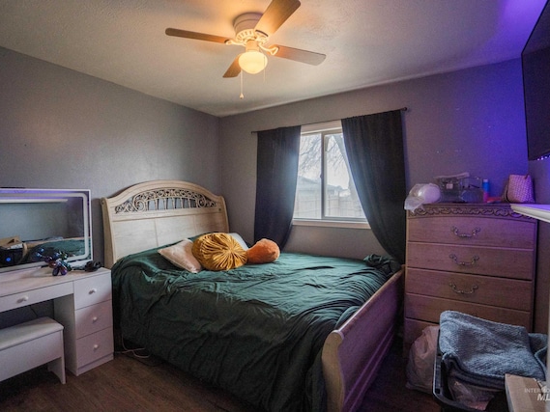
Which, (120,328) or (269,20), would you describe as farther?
(120,328)

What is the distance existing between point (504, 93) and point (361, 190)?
1.38 meters

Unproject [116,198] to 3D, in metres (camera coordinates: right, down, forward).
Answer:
(-1.55, -0.08, 2.69)

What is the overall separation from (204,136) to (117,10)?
7.01 ft

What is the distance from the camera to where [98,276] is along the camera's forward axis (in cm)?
216

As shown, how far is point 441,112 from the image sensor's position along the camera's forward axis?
2643mm

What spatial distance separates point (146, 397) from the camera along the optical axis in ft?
6.06

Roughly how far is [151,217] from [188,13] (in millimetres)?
1989

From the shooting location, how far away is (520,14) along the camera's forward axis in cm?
180

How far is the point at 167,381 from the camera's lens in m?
2.02

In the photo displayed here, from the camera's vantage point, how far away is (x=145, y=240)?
114 inches

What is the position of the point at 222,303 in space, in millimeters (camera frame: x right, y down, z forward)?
(-352, 652, 1874)

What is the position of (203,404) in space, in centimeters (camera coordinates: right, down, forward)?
(-46, 128, 180)

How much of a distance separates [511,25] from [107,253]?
359 cm

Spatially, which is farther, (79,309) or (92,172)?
(92,172)

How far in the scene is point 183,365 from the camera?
6.41 ft

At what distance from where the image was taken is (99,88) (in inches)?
103

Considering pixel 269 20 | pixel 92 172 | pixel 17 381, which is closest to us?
pixel 269 20

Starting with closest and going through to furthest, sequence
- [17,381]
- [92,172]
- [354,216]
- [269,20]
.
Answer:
[269,20], [17,381], [92,172], [354,216]

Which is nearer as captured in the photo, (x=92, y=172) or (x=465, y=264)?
(x=465, y=264)

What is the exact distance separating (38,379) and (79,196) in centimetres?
142

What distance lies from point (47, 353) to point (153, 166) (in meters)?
1.94

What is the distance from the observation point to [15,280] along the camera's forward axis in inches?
77.8
